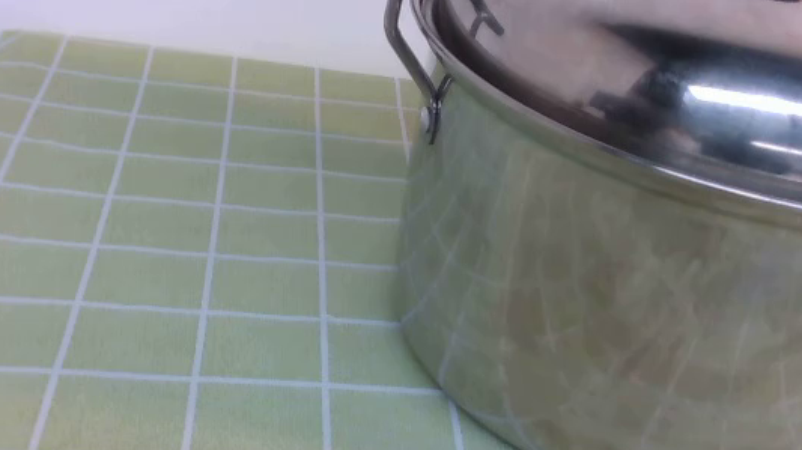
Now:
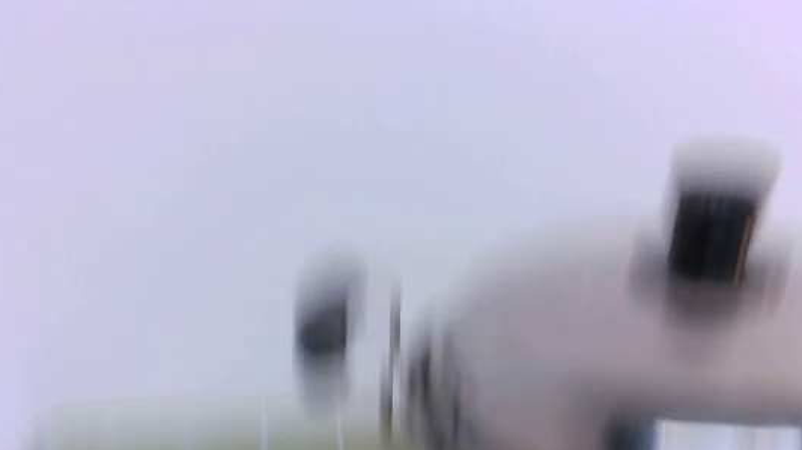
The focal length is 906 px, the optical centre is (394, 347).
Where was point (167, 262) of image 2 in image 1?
out of view
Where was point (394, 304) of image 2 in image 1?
out of view
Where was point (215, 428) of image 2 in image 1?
[184, 67]
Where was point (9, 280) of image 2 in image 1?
out of view
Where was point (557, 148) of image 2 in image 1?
out of view
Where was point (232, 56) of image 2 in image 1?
out of view
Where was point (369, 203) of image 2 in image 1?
out of view
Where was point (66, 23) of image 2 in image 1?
out of view
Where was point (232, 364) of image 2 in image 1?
out of view
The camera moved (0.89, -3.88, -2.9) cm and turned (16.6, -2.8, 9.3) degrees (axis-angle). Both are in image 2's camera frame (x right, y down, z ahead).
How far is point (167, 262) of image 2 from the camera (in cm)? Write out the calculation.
Same point in image 1: out of view, so can't triangulate
Depth by eye ≈ 56.9 cm
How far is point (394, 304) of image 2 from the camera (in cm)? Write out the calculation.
Same point in image 1: out of view, so can't triangulate
Depth by eye ≈ 59.9 cm
